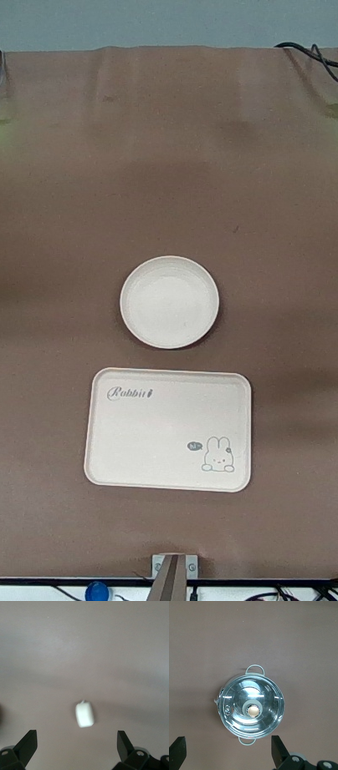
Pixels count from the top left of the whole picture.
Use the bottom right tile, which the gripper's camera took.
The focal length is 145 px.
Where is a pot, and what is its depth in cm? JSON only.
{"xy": [251, 707], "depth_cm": 47.8}
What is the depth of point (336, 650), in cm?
64.8
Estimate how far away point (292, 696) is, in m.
0.660
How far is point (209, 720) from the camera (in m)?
0.659
